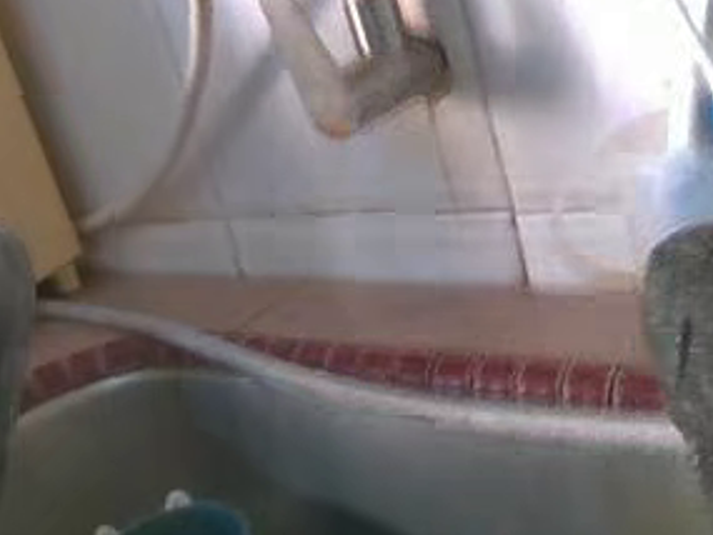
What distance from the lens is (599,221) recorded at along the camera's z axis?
435mm

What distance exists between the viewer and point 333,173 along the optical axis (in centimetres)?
51.9

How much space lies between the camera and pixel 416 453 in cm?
42.1

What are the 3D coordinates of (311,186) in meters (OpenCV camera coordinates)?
(-0.024, -0.044, 0.531)

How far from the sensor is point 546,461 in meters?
0.377

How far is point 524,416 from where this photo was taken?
0.376 meters

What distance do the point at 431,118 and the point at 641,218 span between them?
0.140 meters

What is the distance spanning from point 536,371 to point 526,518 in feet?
0.187

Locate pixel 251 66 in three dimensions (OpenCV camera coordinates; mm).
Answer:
(-55, -106, 521)

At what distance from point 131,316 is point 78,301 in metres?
0.092

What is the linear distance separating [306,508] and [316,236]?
14.4 centimetres

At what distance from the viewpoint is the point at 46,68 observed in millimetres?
626

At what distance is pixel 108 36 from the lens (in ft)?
1.898

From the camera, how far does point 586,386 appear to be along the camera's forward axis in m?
0.376

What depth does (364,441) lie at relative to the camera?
440mm

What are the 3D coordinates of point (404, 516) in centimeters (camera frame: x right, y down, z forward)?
(2.0, 10.6, 44.5)
